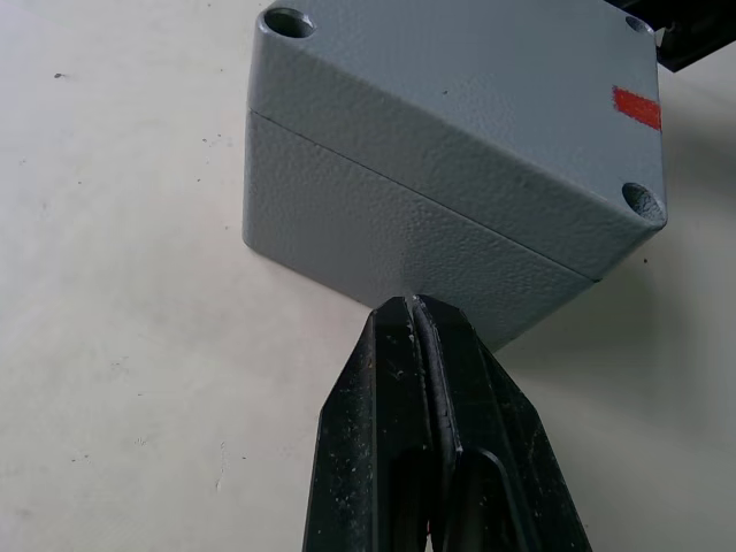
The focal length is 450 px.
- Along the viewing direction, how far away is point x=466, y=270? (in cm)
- The depth is 8.6 centimetres.
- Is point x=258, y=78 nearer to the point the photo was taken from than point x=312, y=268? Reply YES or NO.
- YES.
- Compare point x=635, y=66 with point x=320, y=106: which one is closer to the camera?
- Closer: point x=320, y=106
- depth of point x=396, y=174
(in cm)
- Around 7.6 centimetres.
